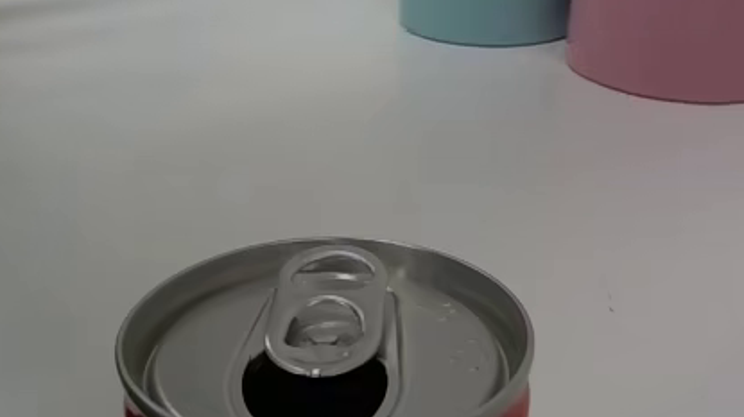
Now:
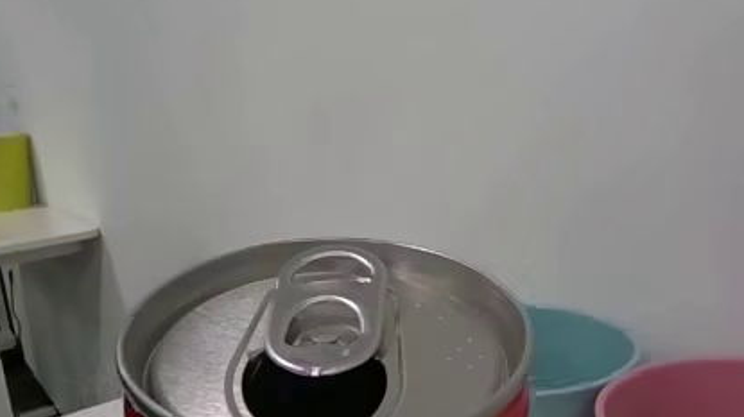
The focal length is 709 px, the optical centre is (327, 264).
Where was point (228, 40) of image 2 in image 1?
out of view
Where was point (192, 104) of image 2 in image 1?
out of view
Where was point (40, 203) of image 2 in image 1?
out of view
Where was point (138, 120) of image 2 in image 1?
out of view
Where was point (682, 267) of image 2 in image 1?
out of view
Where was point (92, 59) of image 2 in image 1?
out of view
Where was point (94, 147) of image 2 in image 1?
out of view
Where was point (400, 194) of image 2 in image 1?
out of view
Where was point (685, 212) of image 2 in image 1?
out of view
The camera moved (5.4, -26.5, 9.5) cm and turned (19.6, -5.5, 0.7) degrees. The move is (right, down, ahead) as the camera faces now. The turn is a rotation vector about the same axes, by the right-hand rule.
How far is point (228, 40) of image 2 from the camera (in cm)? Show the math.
Same point in image 1: out of view, so can't triangulate
Depth by eye ≈ 93.4 cm
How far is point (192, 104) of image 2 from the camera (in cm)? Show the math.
Same point in image 1: out of view, so can't triangulate
Depth by eye ≈ 107.3 cm
